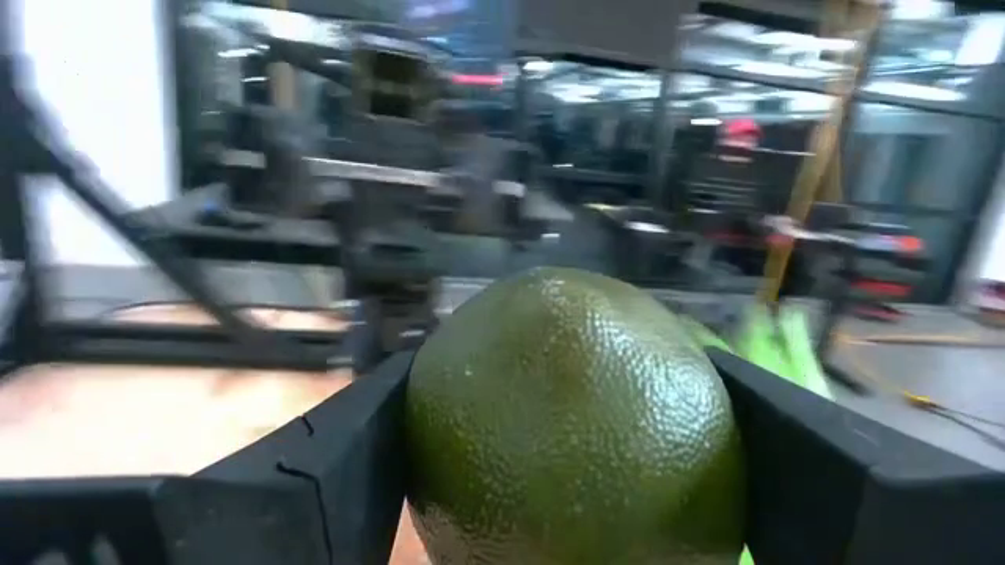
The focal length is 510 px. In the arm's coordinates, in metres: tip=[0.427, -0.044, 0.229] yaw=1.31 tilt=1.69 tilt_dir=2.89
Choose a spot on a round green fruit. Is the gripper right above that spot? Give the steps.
Round green fruit: pixel (573, 415)
Going straight down, the gripper lands: below the image
Error right in the image ≈ -0.002 m
Error up in the image ≈ -0.034 m (measured in the arm's xy plane; from this camera angle, the point appears above the landing spot)
Image right, in the arm's axes = (cos(yaw), sin(yaw)) = (cos(1.31), sin(1.31)) = (0.258, 0.966)
Image up, in the arm's axes = (-sin(yaw), cos(yaw)) = (-0.966, 0.258)
Move = error right × image right + error up × image up = -0.002 × (0.258, 0.966) + (-0.034) × (-0.966, 0.258) = (0.032, -0.011) m
Target = tip + move = (0.427, -0.044) + (0.032, -0.011) = (0.459, -0.055) m
Distance to move = √(0.032² + (-0.011)²) = 0.034 m
Lined up (within 0.02 m)? 0.034 ≥ 0.02, so no
